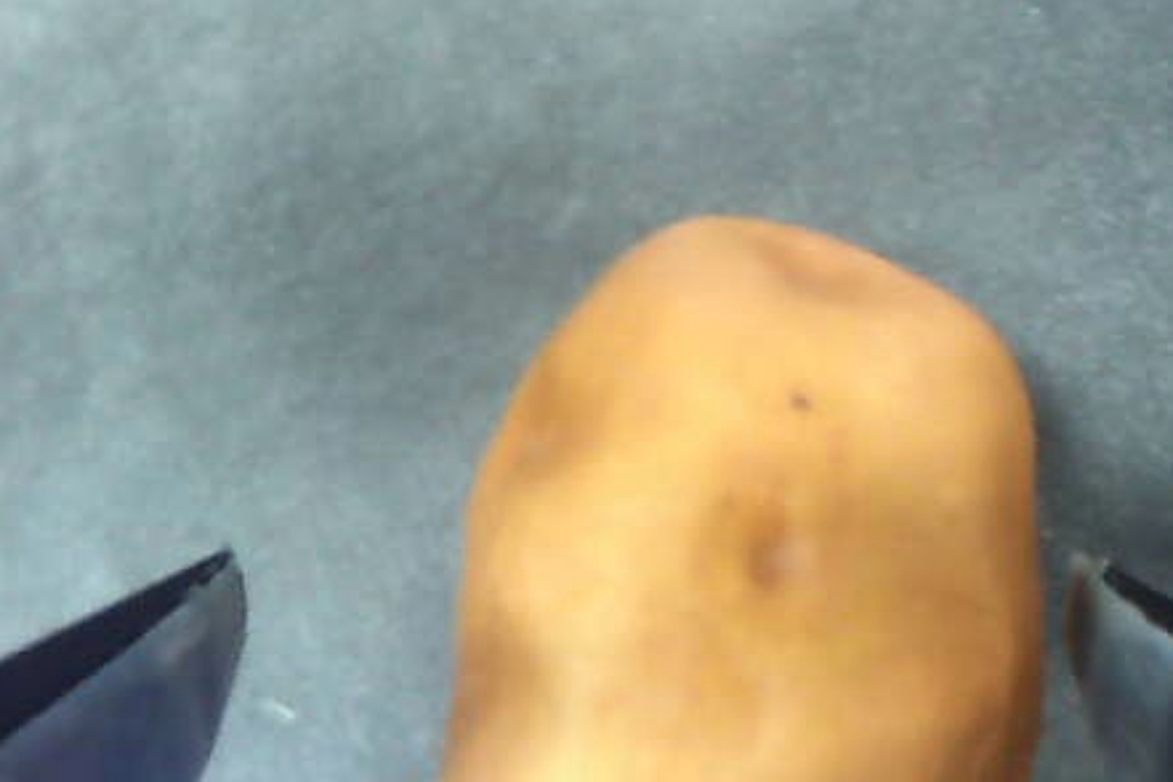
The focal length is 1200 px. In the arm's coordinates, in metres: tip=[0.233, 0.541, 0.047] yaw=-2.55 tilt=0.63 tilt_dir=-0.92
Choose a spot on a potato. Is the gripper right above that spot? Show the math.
Potato: pixel (751, 599)
Spot straight below the gripper: (677, 583)
Error right in the image ≈ 0.007 m
Error up in the image ≈ -0.004 m
Image right, in the arm's axes = (cos(yaw), sin(yaw)) = (cos(-2.55), sin(-2.55)) = (-0.830, -0.558)
Image up, in the arm's axes = (-sin(yaw), cos(yaw)) = (0.558, -0.830)
Move = error right × image right + error up × image up = 0.007 × (-0.830, -0.558) + (-0.004) × (0.558, -0.830) = (-0.008, -0.001) m
New position = tip + move = (0.233, 0.541) + (-0.008, -0.001) = (0.225, 0.540) m
Length of the move = √((-0.008)² + (-0.001)²) = 0.008 m
Lined up (within 0.02 m)? 0.008 < 0.02, so yes
